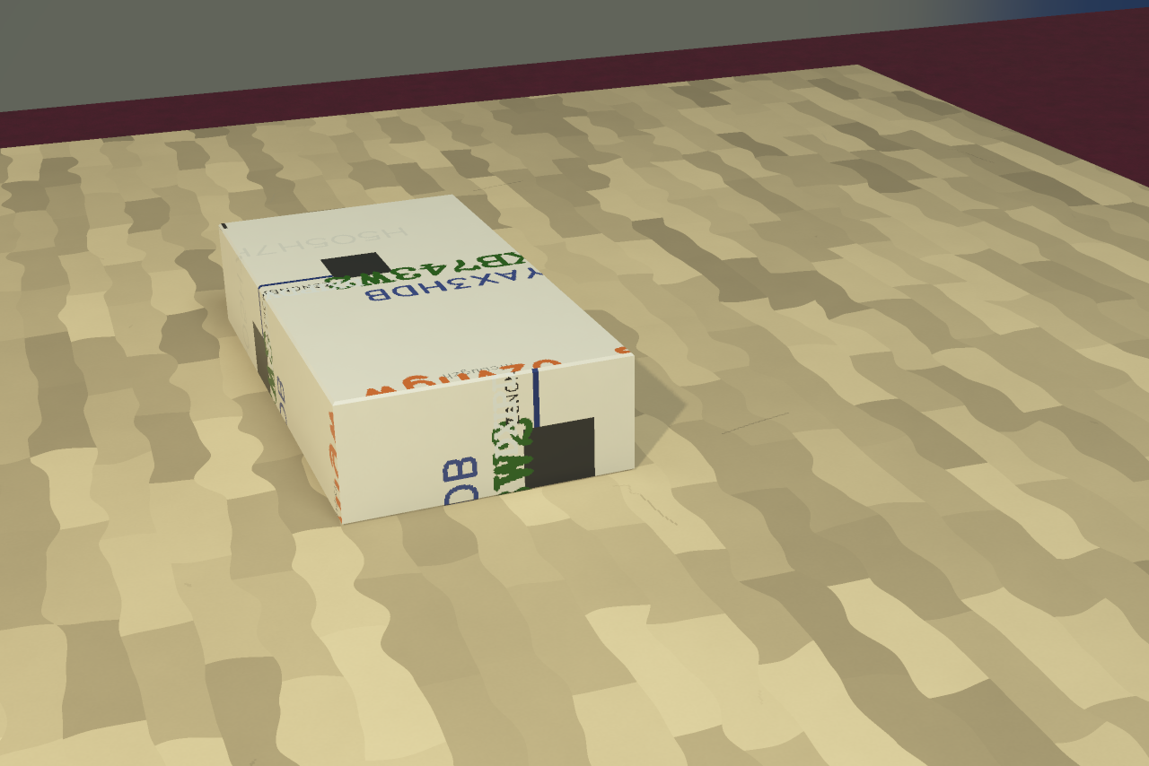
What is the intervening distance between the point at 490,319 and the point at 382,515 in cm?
7.2

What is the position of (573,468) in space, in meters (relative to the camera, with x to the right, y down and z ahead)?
(0.000, 0.025, 0.473)

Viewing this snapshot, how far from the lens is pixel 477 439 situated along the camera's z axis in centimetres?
45.8

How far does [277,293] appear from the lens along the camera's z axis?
1.692 feet

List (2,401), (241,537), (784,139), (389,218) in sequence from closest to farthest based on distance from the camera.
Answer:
(241,537) → (2,401) → (389,218) → (784,139)

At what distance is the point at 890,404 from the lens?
52.2cm

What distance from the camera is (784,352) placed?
0.562m

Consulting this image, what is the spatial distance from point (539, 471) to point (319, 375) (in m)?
0.068

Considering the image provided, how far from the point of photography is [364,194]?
2.433 ft

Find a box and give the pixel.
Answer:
(424, 357)

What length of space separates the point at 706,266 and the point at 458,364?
0.206 meters

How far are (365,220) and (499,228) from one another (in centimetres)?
11.8

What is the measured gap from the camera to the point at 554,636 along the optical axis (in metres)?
0.400

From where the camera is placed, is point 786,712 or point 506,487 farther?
point 506,487

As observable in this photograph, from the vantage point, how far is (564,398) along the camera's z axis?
463mm

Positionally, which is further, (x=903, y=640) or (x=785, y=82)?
(x=785, y=82)

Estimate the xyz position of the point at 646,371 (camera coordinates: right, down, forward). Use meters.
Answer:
(0.024, -0.004, 0.549)

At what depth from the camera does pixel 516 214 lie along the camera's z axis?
71.0 centimetres
